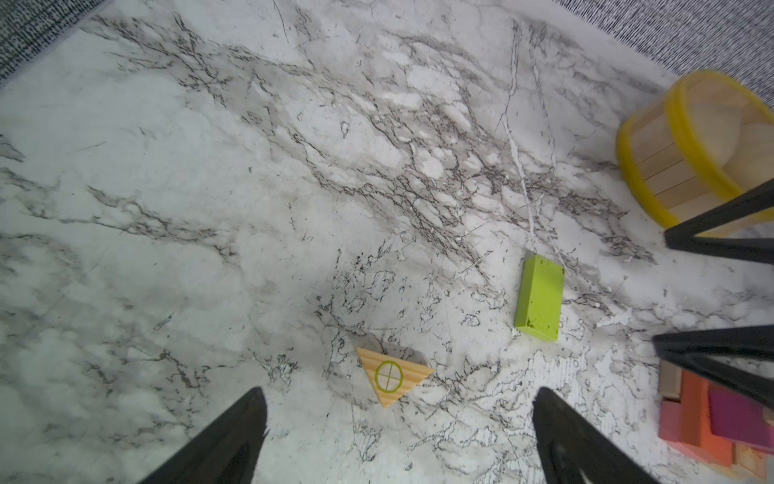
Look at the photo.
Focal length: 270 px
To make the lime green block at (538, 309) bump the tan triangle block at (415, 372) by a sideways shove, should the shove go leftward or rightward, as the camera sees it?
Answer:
leftward
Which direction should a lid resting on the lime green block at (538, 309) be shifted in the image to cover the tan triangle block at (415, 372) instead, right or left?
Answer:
left
